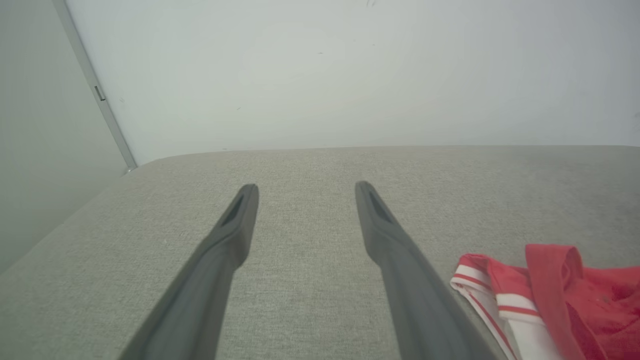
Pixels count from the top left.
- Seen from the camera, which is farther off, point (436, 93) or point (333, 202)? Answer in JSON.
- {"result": "point (436, 93)"}
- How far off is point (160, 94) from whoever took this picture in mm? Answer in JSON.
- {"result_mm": 611}
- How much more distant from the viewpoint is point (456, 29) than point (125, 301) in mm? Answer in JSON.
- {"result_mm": 307}
